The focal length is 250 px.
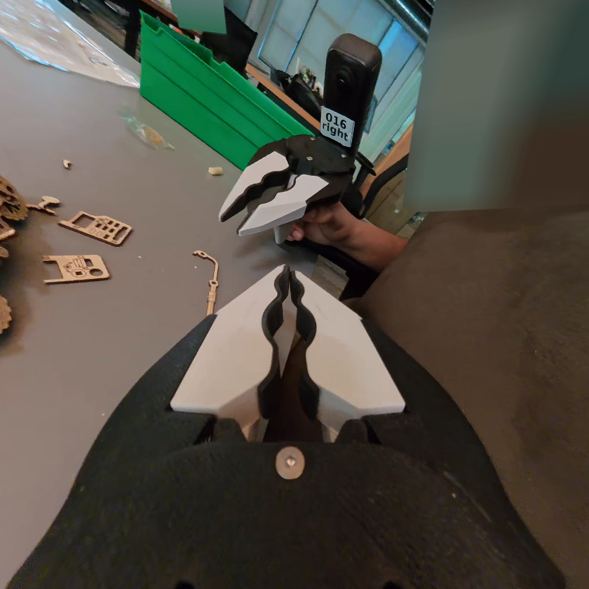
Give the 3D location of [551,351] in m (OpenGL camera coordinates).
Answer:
(0.124, -0.027, -0.119)

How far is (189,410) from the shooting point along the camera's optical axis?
2.51 inches

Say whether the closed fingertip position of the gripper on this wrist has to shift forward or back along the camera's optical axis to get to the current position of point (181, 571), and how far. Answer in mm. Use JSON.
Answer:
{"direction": "back", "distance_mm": 115}

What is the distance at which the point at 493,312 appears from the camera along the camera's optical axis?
0.478 feet

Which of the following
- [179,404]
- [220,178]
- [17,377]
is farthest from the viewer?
[220,178]

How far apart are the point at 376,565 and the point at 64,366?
0.520ft

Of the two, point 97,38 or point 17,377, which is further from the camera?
point 97,38

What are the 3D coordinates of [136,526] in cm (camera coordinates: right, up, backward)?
(-2.7, -3.9, -4.2)

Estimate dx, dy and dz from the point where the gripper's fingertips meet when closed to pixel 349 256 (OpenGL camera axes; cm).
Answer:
(8.7, 4.5, -23.6)

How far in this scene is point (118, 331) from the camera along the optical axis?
0.501 feet

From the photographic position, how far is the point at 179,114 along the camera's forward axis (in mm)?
423

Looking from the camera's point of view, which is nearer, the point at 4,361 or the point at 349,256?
the point at 4,361

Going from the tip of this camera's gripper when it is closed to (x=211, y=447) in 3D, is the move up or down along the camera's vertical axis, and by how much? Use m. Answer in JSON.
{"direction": "down", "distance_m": 0.047}

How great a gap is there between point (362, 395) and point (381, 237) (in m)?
0.35

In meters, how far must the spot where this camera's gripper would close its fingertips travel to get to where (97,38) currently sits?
0.71

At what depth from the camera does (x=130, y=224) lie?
21.7 cm

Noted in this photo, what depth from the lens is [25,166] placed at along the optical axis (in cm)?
19.5

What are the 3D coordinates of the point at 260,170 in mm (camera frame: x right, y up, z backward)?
(-31, 113, -225)

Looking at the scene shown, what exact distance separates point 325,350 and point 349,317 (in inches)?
0.80

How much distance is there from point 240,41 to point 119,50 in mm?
2811

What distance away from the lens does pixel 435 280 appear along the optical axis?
0.19 metres

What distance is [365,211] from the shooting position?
2.12 meters

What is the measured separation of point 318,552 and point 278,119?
0.69 meters

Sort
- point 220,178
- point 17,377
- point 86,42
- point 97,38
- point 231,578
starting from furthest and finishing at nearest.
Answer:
point 97,38 → point 86,42 → point 220,178 → point 17,377 → point 231,578

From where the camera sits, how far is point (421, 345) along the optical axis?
0.17m

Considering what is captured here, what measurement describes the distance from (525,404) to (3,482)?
0.22 meters
